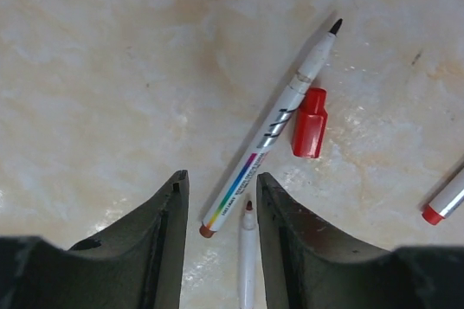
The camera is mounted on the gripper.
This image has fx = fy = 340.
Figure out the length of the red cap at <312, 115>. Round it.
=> 3 cm.
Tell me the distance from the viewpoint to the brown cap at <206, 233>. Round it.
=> 20 cm.
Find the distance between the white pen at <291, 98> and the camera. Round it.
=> 16 cm.
